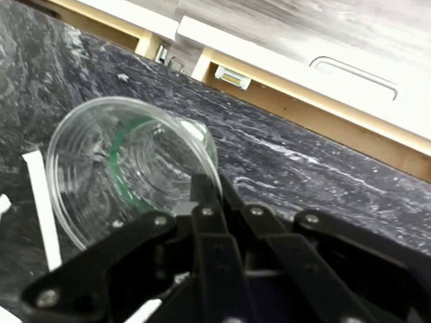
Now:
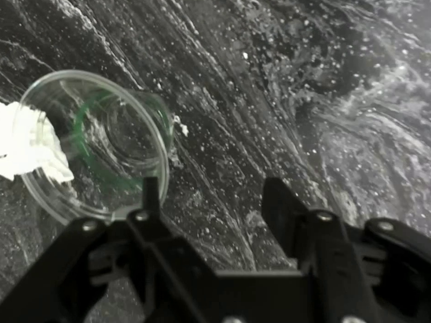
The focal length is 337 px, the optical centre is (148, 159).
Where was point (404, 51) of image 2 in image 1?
[397, 236]
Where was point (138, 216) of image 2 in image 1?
on the gripper
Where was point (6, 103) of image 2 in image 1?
hidden
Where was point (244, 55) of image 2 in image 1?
hidden
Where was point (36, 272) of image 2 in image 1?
on the gripper
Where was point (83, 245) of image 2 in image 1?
on the gripper
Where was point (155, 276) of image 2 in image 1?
on the gripper
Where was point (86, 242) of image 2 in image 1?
on the gripper
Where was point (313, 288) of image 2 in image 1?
on the gripper
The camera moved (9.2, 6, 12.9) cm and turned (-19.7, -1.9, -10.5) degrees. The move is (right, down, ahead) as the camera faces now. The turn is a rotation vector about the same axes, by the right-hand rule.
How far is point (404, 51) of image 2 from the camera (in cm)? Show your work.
Match in image 1: (397, 236)
Lens distortion: small
With the camera's turn undone = (397, 236) rotated by (19.7, 1.9, 10.5) degrees = (396, 164)
Parallax in y = 164 − 51 = 113 px
Pixels from centre = 164 − 159 = 5 px
Depth = (focal length × move down − pixels from centre × move ahead) ÷ parallax = (337 × 6 − 5 × 12.9) ÷ 113 = (2022 − 64.5) ÷ 113 = 1957.5 ÷ 113 = 17.3 cm
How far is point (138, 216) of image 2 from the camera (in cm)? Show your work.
Match in image 1: it moves with the camera, so can't triangulate
Depth by eye ≈ 12.3 cm
